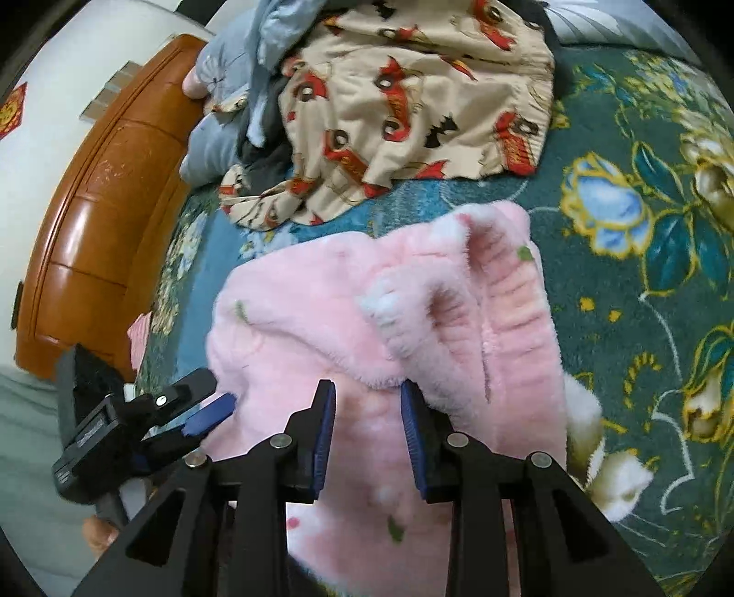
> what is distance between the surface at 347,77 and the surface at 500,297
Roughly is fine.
about 243mm
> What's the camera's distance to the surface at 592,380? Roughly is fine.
about 111mm
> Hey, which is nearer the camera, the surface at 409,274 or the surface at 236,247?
the surface at 409,274
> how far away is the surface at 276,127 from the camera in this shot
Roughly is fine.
about 307mm
